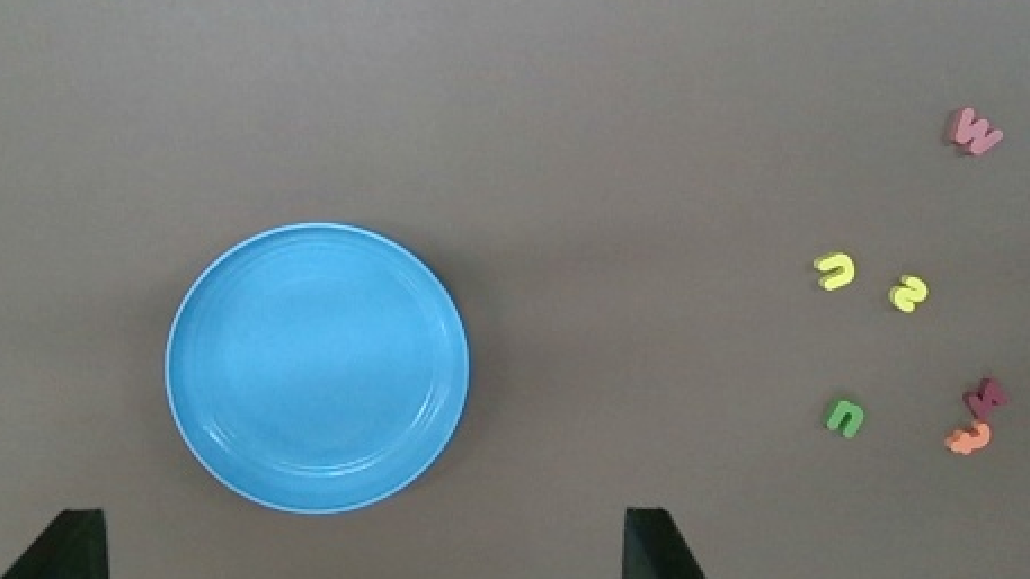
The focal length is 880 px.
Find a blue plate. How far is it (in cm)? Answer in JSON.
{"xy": [318, 343], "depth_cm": 59.0}
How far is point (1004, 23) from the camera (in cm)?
60.1
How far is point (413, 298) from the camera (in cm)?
58.8
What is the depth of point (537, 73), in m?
0.583
